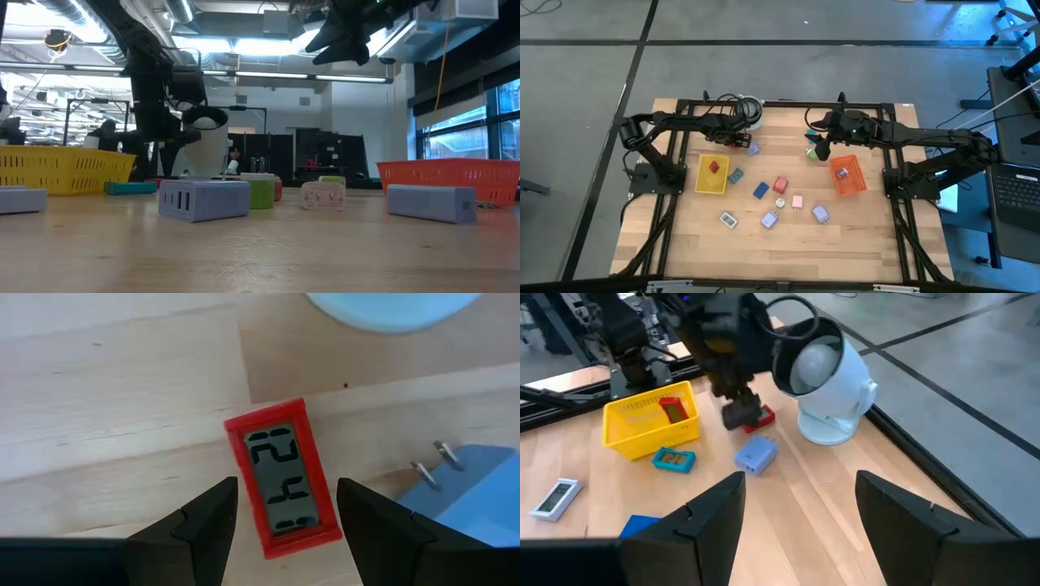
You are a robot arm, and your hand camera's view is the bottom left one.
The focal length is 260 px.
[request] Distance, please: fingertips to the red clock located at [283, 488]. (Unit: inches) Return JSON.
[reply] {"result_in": 0.2}
